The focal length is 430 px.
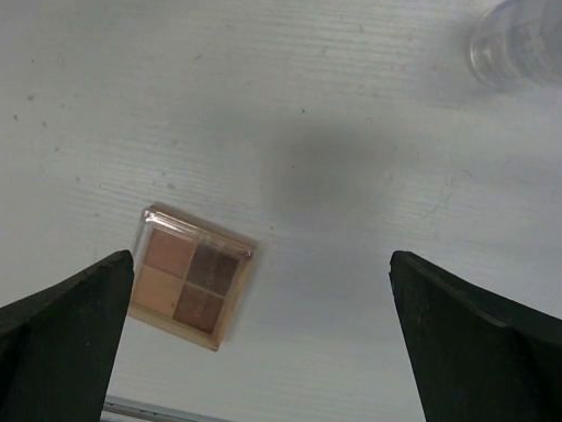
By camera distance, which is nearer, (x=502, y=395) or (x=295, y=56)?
(x=502, y=395)

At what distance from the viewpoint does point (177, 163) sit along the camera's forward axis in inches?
9.18

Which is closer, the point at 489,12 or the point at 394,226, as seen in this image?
the point at 489,12

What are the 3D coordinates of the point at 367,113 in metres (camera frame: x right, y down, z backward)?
(0.043, -0.049, -0.218)

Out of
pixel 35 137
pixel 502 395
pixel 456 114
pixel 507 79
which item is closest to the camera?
pixel 502 395

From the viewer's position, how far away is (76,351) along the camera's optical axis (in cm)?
10.4

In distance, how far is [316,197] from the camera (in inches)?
9.07

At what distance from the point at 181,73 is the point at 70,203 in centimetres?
10.0

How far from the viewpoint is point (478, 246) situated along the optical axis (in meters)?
0.229

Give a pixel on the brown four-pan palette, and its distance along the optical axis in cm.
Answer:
(191, 290), 24.8 cm

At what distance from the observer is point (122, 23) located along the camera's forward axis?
0.218 metres

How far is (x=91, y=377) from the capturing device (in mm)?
114

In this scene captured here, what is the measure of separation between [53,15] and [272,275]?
18.3 cm

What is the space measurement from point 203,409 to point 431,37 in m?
0.248

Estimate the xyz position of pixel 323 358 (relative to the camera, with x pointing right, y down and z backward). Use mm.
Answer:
(24, 85, -253)

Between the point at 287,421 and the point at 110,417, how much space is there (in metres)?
0.115

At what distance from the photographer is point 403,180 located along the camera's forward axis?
0.735 ft

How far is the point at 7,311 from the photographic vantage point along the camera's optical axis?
9.3 centimetres
